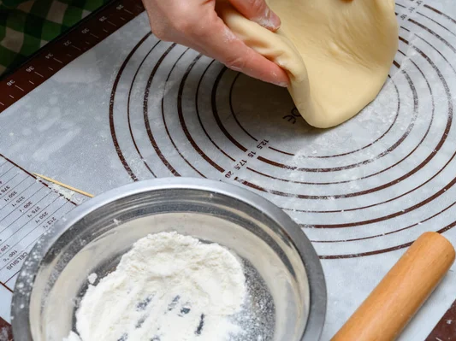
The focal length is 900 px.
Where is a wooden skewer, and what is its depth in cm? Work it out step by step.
Pixel: (64, 185)
Edges: (32, 173), (92, 196)
Apparent size = √((92 - 32)² + (196 - 173)²) = 64 px
Real size ≈ 4.5 cm
Depth = focal length · real size / apparent size = 900 · 4.5 / 64 = 63.3 cm
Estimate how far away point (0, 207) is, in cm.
62.2
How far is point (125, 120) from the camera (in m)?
0.68
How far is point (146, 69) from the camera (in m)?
0.71
